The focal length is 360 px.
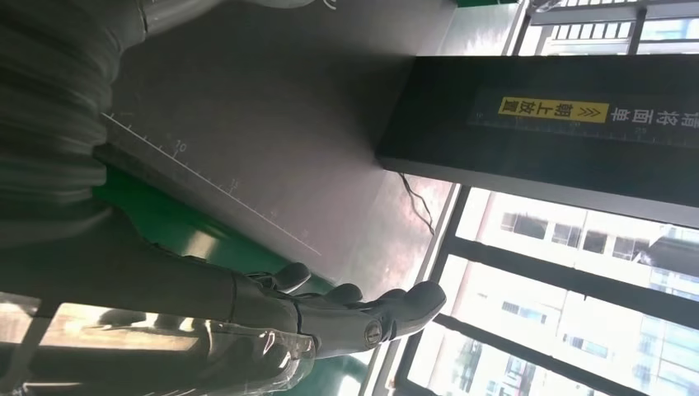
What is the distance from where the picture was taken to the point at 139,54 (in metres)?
0.170
